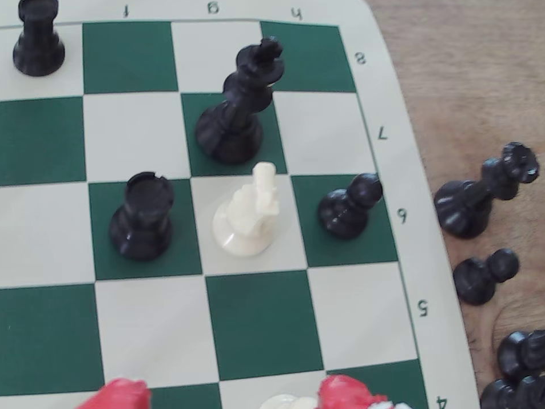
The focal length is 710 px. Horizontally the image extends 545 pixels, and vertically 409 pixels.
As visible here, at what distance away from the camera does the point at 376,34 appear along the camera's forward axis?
11.85 inches

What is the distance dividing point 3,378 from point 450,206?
17.5cm

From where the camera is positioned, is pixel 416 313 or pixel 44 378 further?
pixel 416 313

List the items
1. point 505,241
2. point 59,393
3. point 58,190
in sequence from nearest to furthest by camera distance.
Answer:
point 59,393, point 58,190, point 505,241

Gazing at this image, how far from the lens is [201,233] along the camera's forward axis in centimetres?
24.0

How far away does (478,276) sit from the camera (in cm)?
25.3

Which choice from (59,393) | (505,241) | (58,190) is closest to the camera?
(59,393)

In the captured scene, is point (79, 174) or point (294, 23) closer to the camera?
point (79, 174)

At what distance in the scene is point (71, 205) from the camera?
0.760ft

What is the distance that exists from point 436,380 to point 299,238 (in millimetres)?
71

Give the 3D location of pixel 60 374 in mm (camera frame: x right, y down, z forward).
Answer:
(-66, 53, 208)

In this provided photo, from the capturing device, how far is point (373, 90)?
0.941ft

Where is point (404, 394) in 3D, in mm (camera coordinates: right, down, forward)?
(46, 66, 236)

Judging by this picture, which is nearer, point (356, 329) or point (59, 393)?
point (59, 393)

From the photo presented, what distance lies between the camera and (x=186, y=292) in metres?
0.230

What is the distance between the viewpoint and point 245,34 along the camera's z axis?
281mm

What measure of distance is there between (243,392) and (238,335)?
0.019 m

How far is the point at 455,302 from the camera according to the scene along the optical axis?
25.7cm

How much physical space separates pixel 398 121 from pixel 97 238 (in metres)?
0.130

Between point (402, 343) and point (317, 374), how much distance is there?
0.035 m

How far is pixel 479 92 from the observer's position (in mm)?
306

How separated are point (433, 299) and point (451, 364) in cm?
2.5

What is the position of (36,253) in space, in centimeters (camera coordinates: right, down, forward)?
(-7.7, 1.5, 22.2)
